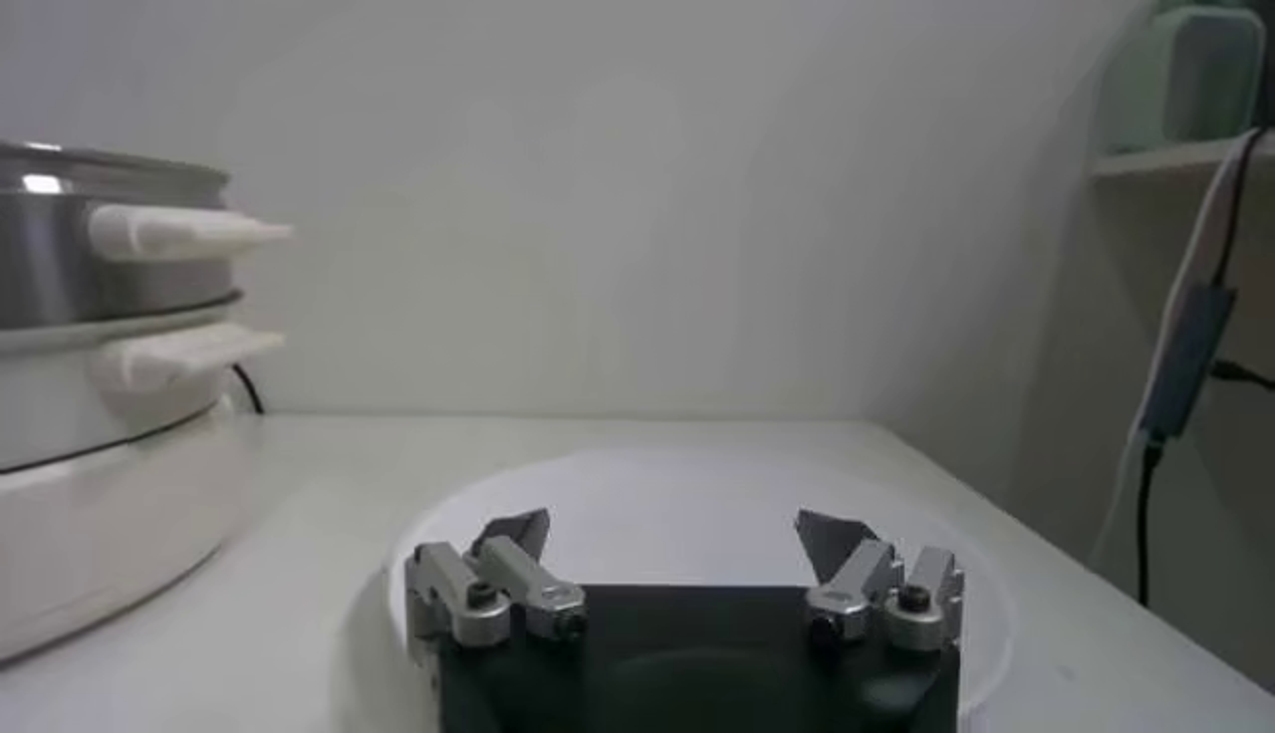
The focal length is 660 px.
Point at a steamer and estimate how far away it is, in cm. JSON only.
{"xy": [90, 401], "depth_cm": 28.8}
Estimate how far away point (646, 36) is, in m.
0.63
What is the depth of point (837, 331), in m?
0.72
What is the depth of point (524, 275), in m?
0.67
